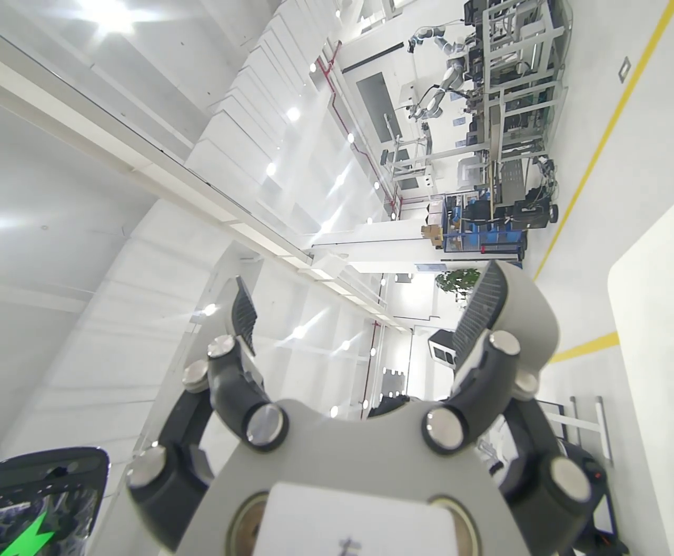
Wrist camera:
So how far away from us is the surface at (281, 127) in this picture?
A. 4.53 m
B. 9.70 m
-> A
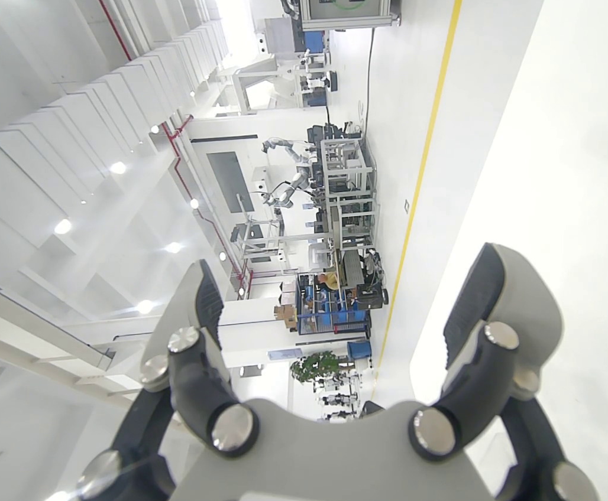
So how far away from us is the surface at (415, 156) in this picture?
A. 3.46 m
B. 1.58 m
C. 5.13 m
D. 2.34 m
-> D
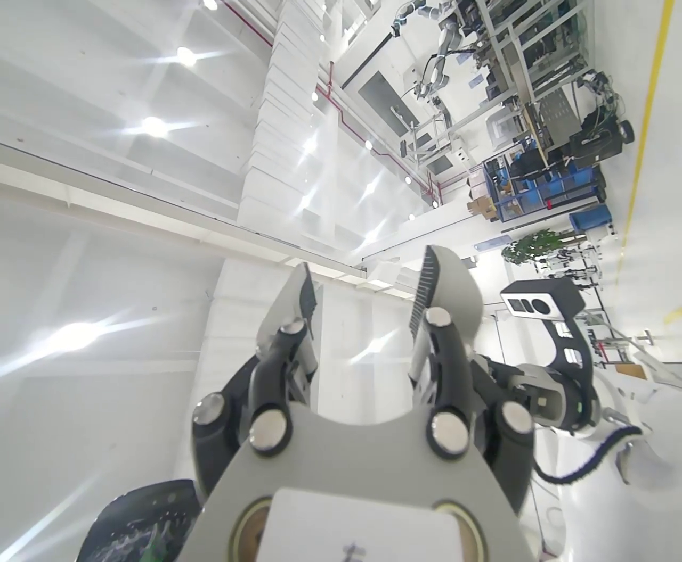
So how far away from us is the surface at (153, 429) in this picture?
A. 1.70 m
B. 0.81 m
C. 3.54 m
D. 7.40 m
-> C
